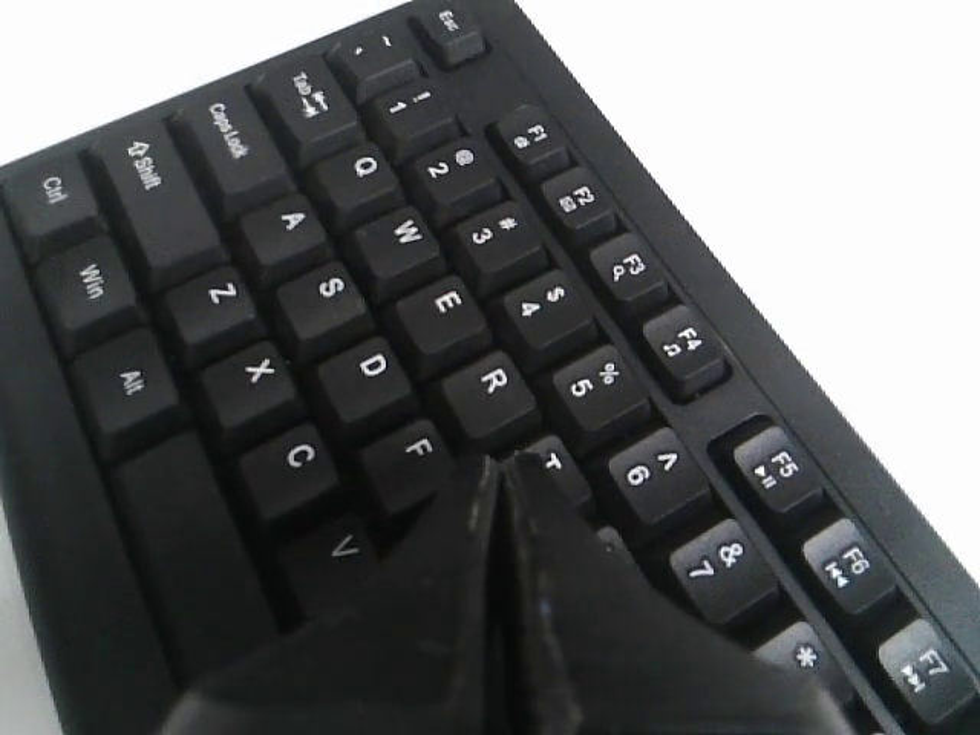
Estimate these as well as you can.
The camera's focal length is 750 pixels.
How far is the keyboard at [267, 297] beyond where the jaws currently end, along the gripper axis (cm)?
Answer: 4.4 cm or so.
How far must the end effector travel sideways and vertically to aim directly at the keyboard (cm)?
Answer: Just 4.5 cm to the left and 2.8 cm up.
